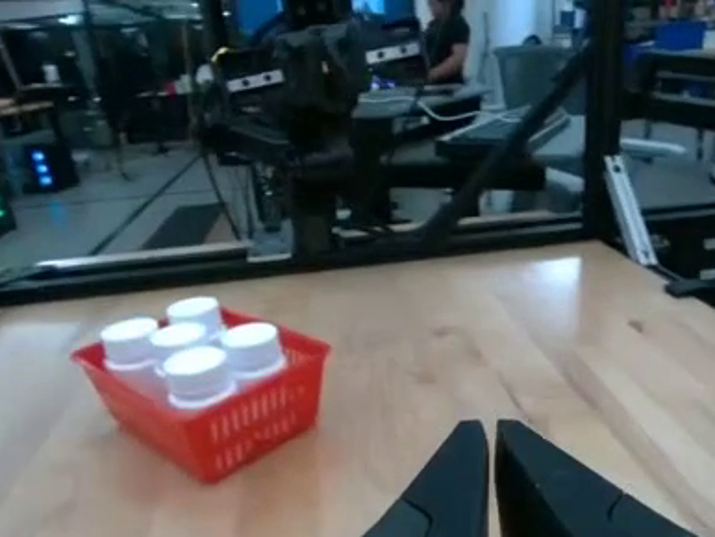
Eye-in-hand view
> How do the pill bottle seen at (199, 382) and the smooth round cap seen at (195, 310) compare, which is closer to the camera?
Comparing the pill bottle seen at (199, 382) with the smooth round cap seen at (195, 310), the nearer to the camera is the pill bottle.
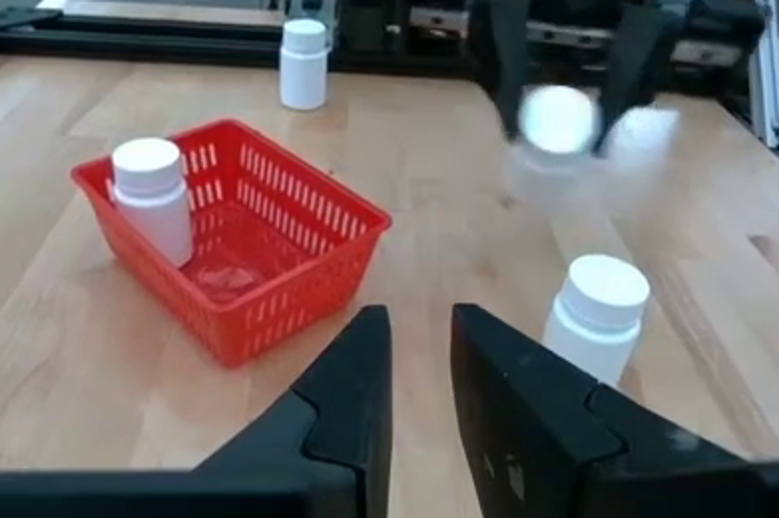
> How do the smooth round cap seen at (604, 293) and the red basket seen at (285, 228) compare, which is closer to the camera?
Comparing the smooth round cap seen at (604, 293) with the red basket seen at (285, 228), the nearer to the camera is the smooth round cap.
